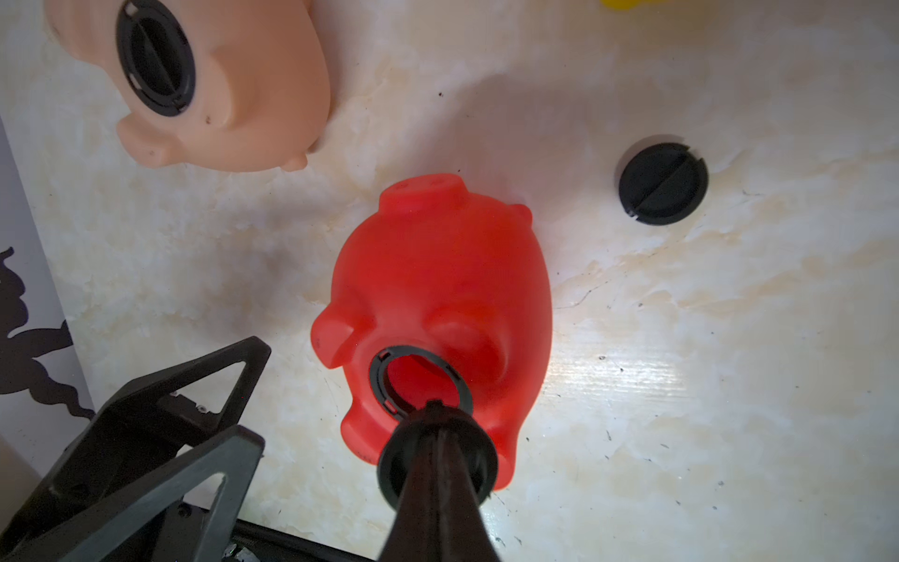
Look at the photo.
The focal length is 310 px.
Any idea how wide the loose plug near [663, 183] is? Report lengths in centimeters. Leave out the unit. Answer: 3.8
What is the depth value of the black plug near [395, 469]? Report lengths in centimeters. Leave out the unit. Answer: 9.0
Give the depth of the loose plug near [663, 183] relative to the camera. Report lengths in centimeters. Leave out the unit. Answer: 15.9
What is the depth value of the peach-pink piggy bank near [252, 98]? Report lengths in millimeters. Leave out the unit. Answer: 143
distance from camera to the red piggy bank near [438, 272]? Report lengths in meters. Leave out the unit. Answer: 0.111
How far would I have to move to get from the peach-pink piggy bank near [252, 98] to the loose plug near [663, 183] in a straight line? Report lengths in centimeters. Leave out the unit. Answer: 20.1
